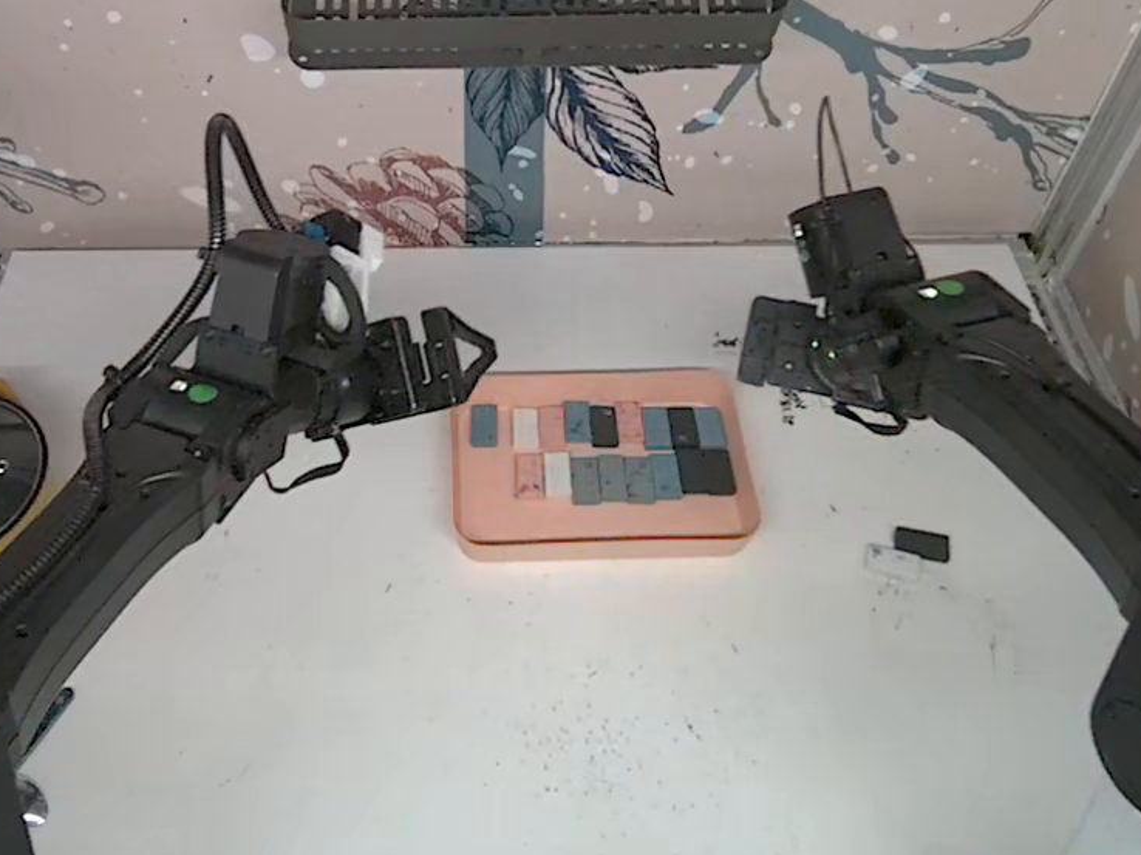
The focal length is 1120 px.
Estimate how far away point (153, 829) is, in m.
0.849
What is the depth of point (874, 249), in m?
0.708
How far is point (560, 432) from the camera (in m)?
1.070
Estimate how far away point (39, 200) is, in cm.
122.4
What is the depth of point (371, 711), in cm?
90.1
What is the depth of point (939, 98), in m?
1.139
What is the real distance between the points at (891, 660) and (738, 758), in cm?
16.2
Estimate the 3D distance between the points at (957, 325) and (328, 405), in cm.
37.2
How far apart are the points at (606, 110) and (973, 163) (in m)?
0.401
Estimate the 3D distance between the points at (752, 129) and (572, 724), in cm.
63.4
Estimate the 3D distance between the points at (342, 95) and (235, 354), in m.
0.547
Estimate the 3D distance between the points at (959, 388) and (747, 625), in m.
0.399
